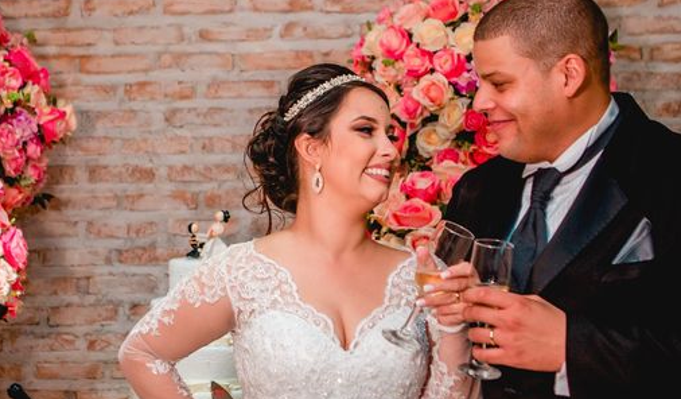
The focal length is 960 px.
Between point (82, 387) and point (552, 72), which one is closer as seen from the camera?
point (552, 72)

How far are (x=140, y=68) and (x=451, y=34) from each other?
131 cm

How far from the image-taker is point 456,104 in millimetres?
2749

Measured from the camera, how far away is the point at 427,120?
284 cm

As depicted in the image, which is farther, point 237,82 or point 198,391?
point 237,82

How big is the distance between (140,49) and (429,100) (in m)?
1.32

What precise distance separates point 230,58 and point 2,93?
0.91 m

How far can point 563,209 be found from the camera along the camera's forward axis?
2.29m

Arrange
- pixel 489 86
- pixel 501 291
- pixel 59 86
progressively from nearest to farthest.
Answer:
pixel 501 291, pixel 489 86, pixel 59 86

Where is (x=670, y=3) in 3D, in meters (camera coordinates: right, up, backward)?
(1.22, 0.73, -3.61)

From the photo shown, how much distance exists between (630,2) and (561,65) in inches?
60.4

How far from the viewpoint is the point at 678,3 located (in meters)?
3.62

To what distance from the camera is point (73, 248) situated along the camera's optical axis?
11.7 ft

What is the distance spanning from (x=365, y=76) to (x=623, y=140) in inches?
39.0

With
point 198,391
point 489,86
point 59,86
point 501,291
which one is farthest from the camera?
point 59,86

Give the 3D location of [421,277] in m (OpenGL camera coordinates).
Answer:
(0.16, -0.15, -1.95)

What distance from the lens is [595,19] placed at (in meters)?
2.29

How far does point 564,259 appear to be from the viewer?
86.0 inches

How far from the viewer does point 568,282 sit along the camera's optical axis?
7.16 ft

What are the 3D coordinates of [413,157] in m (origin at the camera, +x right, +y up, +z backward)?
(0.22, 0.13, -2.88)

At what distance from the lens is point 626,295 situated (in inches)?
84.4

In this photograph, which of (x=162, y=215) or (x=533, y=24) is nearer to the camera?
(x=533, y=24)

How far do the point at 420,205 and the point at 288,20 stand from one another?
1.12 m
